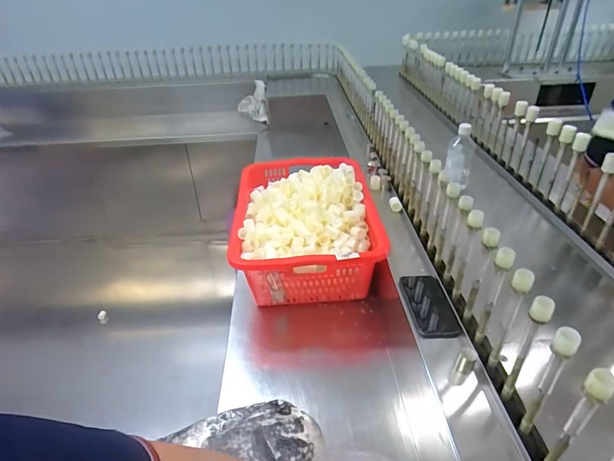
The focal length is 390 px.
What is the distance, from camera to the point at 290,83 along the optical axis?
7.000 ft

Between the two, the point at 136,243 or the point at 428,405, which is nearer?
the point at 428,405

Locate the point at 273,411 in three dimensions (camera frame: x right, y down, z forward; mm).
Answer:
(-52, 283, 614)

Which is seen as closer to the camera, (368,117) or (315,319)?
(315,319)

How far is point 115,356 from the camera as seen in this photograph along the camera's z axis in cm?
233.3

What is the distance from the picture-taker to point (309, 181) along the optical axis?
1.031m

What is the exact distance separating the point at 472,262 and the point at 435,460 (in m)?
0.361

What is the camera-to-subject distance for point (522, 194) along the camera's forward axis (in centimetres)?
110.1

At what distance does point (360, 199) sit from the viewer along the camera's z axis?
3.379 ft

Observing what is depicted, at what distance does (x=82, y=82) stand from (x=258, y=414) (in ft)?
6.309

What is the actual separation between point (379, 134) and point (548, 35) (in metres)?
1.429

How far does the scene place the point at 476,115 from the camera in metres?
1.311

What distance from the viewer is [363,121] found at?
1462mm

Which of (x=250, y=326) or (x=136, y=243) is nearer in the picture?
(x=250, y=326)

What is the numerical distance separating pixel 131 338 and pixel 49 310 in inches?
18.58

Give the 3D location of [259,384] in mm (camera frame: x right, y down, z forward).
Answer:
(-99, 322, 822)

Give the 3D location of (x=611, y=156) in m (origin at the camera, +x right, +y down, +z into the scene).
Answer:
(0.600, -0.145, 0.772)

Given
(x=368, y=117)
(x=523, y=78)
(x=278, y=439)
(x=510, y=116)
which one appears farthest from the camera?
(x=523, y=78)

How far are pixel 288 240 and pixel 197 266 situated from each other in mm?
1280

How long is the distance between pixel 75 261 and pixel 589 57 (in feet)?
9.739

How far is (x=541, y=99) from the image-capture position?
6.600 feet

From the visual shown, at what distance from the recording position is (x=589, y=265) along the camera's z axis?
86.0 centimetres

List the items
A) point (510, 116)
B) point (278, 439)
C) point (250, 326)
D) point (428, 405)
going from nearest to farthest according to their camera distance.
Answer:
point (278, 439) → point (428, 405) → point (250, 326) → point (510, 116)
